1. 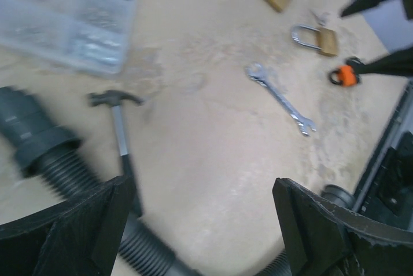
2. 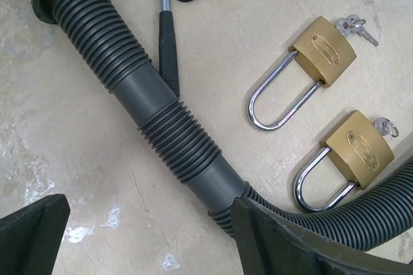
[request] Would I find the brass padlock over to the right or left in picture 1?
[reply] right
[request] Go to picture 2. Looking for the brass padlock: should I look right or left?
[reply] right
